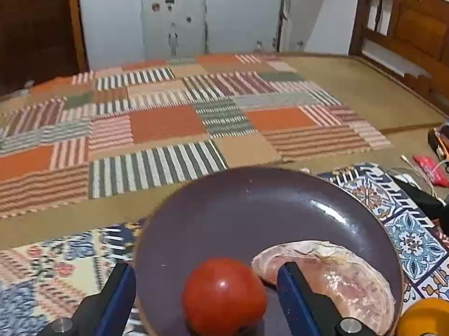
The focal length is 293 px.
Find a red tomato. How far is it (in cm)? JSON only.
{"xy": [224, 298], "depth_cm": 14.3}
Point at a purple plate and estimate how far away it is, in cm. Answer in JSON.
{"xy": [245, 200], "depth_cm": 25.1}
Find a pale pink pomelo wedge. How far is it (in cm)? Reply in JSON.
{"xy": [344, 282], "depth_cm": 16.7}
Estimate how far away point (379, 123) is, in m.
0.799
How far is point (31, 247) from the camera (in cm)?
22.9
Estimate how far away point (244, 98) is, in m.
0.860
